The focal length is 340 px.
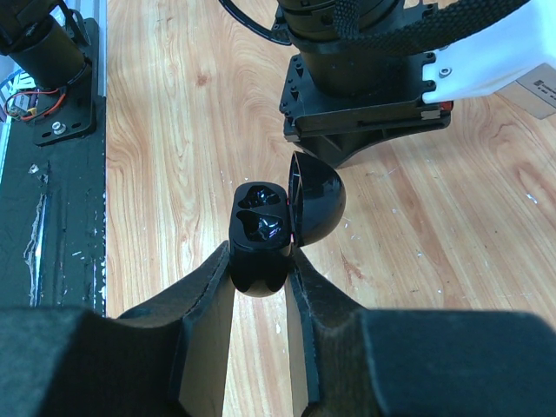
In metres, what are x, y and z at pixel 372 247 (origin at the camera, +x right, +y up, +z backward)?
(0.075, -0.032, -0.263)

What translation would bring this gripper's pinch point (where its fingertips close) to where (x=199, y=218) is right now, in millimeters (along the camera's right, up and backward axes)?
(-61, 9, -152)

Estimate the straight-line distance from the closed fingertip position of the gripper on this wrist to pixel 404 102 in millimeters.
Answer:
107

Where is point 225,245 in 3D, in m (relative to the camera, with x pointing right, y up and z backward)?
(-0.020, -0.016, -0.139)

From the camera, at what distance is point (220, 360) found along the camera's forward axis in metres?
0.10

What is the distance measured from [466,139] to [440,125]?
0.12 metres

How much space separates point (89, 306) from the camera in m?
0.28

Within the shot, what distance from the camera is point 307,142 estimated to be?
24.7 cm

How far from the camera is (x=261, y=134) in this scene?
32.9 centimetres

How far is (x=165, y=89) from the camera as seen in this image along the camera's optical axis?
380mm

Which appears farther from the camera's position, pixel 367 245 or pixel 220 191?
pixel 220 191

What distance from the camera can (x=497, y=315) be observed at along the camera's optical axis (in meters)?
0.03

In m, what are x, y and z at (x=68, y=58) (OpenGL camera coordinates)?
(-0.233, 0.166, -0.375)

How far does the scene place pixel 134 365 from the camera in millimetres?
48

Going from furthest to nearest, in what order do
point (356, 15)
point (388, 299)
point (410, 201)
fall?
point (410, 201)
point (388, 299)
point (356, 15)

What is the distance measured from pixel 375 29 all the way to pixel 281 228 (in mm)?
109

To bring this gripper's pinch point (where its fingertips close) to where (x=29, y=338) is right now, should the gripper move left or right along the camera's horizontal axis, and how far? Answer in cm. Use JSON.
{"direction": "left", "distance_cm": 1.7}

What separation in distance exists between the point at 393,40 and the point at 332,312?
4.73 inches

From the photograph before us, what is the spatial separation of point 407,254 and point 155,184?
0.23 m

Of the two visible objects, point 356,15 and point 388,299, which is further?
point 388,299

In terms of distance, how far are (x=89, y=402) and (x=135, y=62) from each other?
44.9 centimetres

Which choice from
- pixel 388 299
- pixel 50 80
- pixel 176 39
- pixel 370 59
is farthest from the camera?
pixel 176 39

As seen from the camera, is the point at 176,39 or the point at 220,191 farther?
the point at 176,39

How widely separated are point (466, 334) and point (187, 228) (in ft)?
0.93

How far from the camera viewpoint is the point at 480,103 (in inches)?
11.86

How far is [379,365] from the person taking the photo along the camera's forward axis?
0.03m

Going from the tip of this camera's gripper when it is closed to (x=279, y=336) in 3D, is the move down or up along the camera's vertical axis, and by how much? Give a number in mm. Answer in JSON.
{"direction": "down", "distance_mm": 76}
